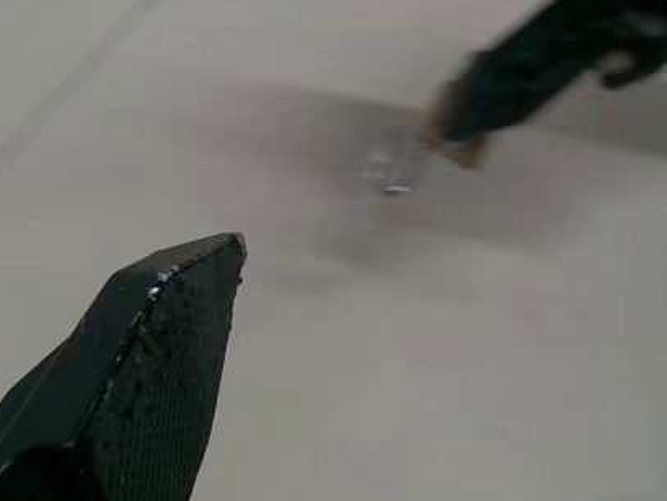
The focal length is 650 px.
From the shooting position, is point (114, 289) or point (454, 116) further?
point (454, 116)

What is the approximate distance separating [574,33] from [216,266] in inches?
6.35

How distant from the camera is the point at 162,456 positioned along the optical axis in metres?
0.074

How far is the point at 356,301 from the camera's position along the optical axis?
0.217 meters

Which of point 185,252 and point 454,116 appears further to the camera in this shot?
point 454,116

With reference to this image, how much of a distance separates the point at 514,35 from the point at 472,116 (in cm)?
3.0

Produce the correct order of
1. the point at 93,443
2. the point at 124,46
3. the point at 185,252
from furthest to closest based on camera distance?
1. the point at 124,46
2. the point at 185,252
3. the point at 93,443

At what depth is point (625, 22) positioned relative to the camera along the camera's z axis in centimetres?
19.7

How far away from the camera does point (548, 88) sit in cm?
20.5

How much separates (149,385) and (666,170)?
0.829 feet

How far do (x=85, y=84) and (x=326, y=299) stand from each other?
153mm

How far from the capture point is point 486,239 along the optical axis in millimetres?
234

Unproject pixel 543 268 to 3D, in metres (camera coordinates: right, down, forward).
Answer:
(0.076, 0.007, 0.226)

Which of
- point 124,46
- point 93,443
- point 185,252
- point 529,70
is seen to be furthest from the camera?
point 124,46

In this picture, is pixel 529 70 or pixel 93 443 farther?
pixel 529 70

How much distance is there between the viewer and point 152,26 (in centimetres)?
31.3

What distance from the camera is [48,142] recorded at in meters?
0.263

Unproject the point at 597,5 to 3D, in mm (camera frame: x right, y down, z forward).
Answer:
(86, -80, 197)

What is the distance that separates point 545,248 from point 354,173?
78 mm

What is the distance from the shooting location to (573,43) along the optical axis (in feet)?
0.660

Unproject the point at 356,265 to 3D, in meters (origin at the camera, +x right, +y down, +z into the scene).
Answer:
(0.008, 0.005, 0.226)

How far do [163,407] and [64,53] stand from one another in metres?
0.267

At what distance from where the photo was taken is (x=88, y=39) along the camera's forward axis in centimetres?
30.4
